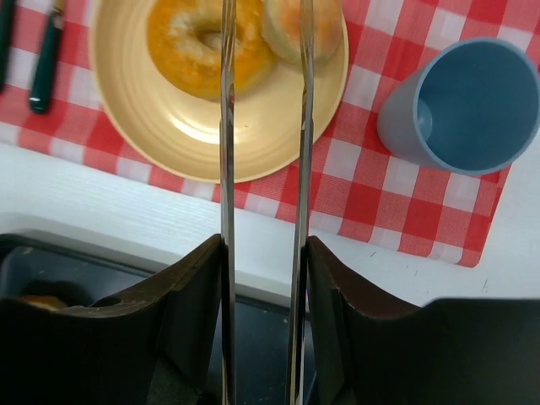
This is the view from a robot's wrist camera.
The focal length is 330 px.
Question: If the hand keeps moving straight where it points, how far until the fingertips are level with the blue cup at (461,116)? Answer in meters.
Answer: That'd be 0.14 m.

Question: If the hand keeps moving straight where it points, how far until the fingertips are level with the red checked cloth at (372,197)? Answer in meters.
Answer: That'd be 0.11 m.

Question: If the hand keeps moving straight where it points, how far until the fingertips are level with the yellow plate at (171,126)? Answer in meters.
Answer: That'd be 0.14 m.

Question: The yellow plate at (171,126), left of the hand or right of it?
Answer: Pretty sure it's left.

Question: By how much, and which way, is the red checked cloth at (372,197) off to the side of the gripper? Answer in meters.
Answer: About 0.09 m right, I think.

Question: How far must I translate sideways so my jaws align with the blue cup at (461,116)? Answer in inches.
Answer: It comes to 6 in right.

